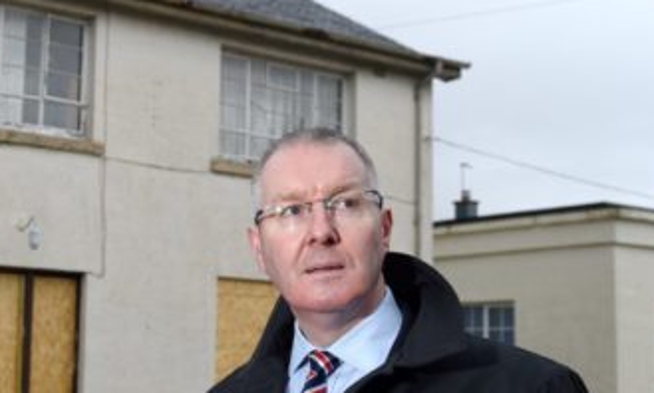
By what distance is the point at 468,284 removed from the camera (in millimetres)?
20403

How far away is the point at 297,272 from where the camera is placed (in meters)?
2.59

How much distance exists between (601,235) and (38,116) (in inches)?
380

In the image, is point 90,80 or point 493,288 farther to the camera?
point 493,288

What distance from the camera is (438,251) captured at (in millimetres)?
20738

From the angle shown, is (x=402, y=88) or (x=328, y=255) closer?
(x=328, y=255)

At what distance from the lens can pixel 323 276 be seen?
2.56 meters

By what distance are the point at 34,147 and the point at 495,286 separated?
33.1ft

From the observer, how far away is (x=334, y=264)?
8.37 ft

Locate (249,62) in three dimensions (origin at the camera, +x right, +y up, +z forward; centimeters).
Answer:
(-97, 169, 1439)

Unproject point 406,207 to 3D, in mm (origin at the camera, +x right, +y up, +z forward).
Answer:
(1039, -145, 15284)

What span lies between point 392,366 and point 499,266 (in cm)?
1787

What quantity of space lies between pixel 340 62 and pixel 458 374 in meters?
12.8

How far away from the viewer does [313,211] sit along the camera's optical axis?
2597 millimetres

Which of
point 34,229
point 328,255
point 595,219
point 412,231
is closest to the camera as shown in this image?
point 328,255

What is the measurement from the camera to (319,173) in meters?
2.61

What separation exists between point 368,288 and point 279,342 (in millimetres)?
340

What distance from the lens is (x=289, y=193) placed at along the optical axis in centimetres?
263

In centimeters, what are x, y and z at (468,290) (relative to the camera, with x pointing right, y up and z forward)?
(246, -166, 2045)

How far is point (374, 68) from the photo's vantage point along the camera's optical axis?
1520cm

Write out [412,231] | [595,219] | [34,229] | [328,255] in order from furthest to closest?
[595,219] → [412,231] → [34,229] → [328,255]

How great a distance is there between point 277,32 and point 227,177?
6.21ft

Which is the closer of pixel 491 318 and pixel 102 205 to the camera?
pixel 102 205
